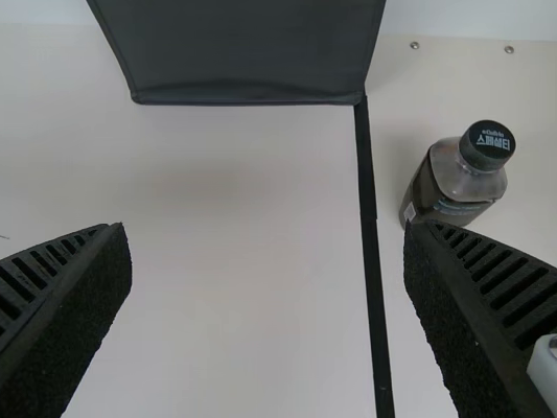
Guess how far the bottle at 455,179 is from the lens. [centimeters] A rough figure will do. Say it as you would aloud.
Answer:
Thirty-five centimetres
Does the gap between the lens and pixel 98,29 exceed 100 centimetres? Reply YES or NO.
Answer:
NO
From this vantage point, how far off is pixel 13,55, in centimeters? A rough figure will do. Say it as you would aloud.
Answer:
Fifty-six centimetres
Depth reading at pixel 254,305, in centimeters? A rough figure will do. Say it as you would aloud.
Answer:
Forty-three centimetres
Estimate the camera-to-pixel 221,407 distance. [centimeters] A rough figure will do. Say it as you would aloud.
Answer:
Thirty-nine centimetres
